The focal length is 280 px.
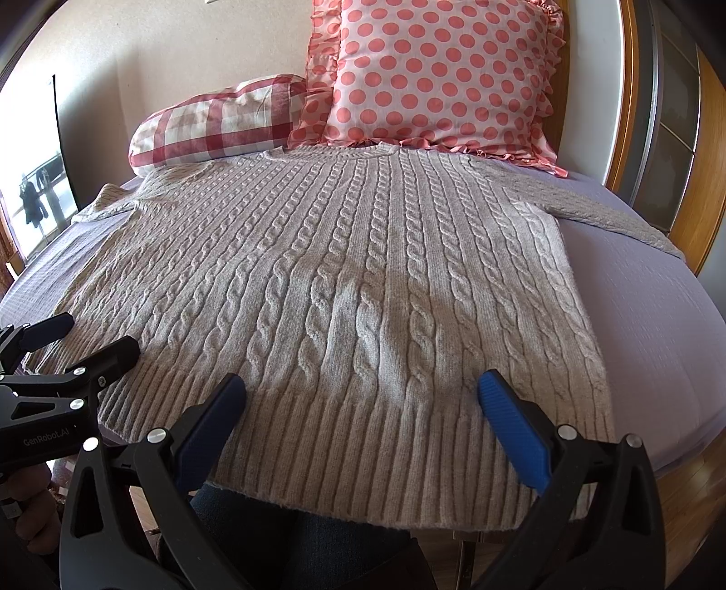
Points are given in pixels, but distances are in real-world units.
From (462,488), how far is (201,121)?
61.7cm

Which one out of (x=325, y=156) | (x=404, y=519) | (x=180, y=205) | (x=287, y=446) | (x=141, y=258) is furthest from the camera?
(x=325, y=156)

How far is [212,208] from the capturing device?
0.839 ft

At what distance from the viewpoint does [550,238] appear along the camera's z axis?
199 mm

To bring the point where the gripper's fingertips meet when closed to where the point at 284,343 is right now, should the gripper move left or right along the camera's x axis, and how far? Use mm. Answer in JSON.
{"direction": "left", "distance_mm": 40}

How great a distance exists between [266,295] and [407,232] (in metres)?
0.12

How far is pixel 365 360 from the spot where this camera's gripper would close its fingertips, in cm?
0.7

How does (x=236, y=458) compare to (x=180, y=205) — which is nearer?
(x=236, y=458)

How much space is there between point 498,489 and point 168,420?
0.15 meters

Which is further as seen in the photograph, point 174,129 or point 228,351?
point 174,129

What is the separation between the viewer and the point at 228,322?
143mm

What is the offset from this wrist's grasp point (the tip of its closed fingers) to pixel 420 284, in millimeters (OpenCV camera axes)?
(34, -43, 36)

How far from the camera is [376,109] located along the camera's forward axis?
0.41m

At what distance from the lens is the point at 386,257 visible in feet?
0.61

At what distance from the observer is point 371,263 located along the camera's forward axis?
0.589 ft

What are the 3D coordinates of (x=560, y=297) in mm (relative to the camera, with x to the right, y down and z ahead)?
(136, 1, 157)

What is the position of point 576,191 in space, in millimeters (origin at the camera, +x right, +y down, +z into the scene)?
(376, -184, 358)

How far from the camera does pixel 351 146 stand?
44.1cm

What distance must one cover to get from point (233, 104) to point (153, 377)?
1.653 feet

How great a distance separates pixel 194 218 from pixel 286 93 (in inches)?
12.69

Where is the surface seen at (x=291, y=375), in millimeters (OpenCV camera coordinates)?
(-33, 37, 124)

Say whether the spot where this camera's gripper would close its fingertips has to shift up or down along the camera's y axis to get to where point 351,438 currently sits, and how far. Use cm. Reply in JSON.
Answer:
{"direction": "down", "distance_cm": 2.1}

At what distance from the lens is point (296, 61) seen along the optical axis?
44.2 cm

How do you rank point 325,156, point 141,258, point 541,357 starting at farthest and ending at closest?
point 325,156 → point 141,258 → point 541,357

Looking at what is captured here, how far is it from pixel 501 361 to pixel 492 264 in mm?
81

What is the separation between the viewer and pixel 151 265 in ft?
0.61
